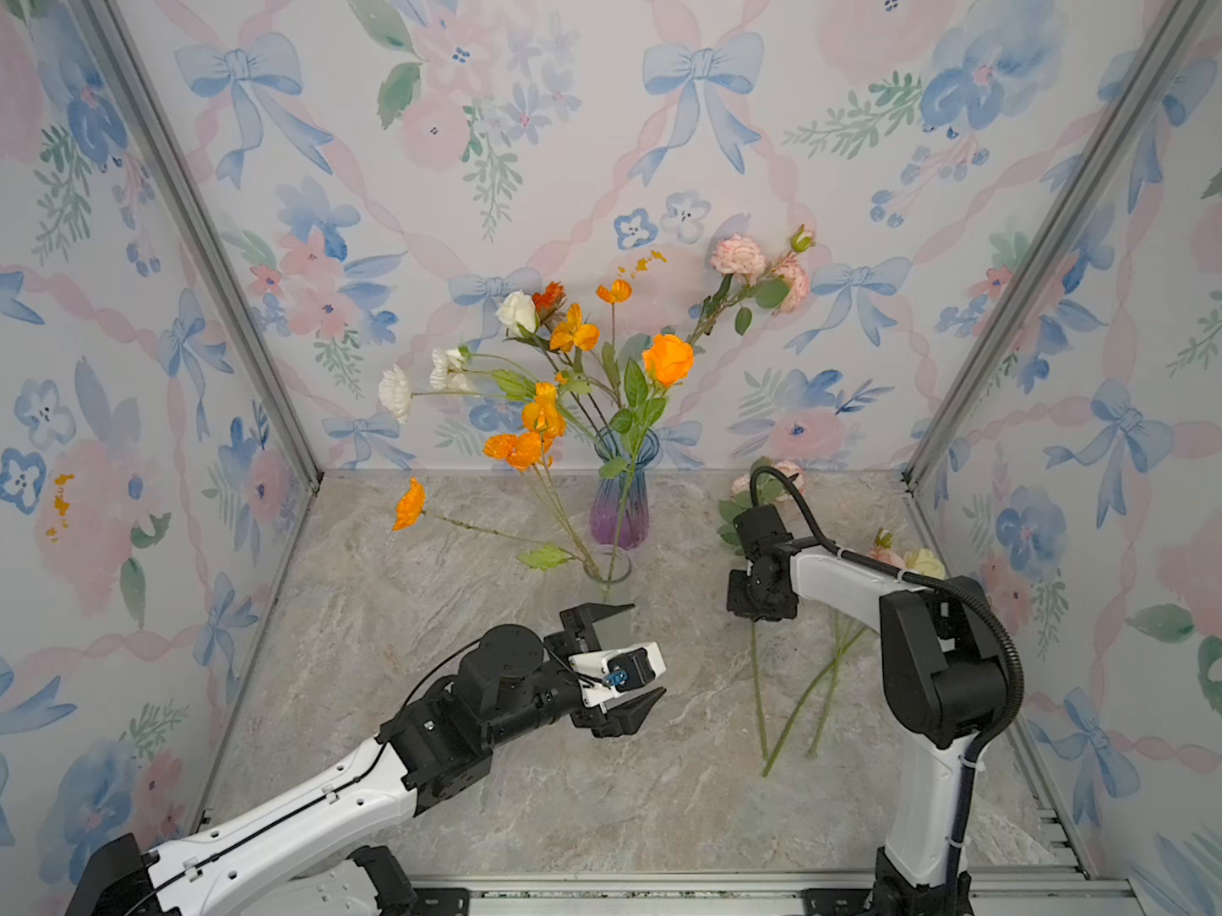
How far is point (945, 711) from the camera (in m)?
0.55
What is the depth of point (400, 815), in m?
0.51
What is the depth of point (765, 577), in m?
0.79
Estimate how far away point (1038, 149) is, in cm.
82.7
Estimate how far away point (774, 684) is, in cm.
96.5
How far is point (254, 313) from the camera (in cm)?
99.9
